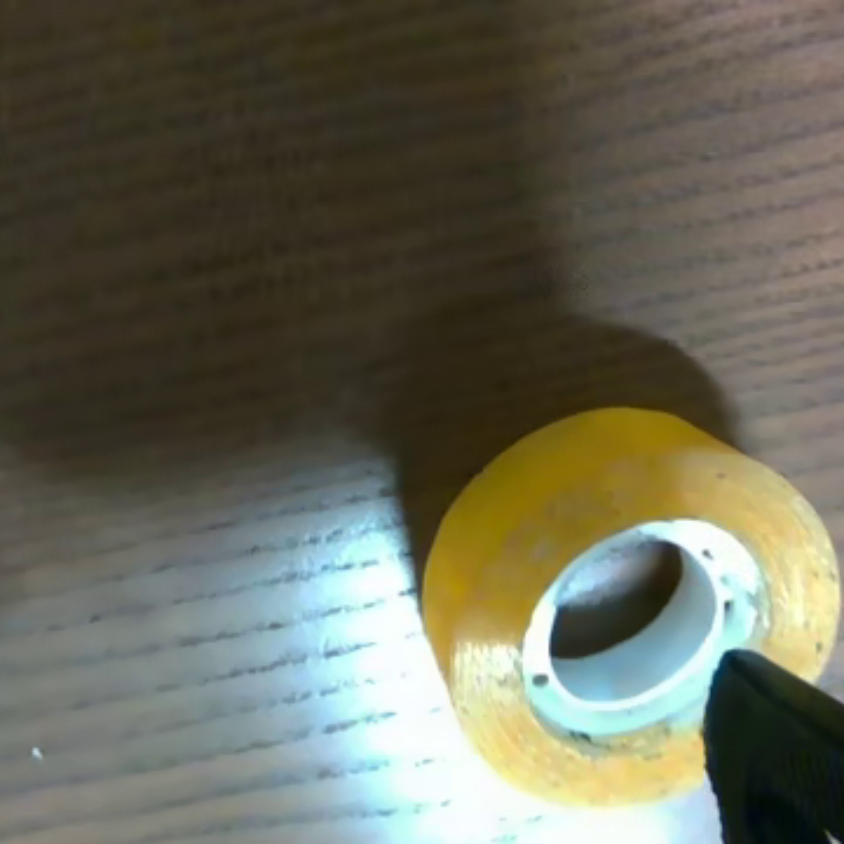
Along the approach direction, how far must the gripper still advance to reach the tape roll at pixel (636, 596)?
28 mm
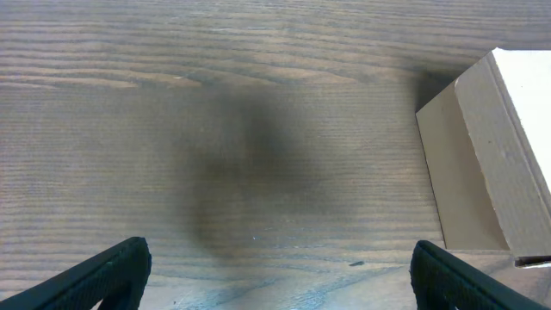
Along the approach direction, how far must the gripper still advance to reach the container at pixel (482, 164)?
108 mm
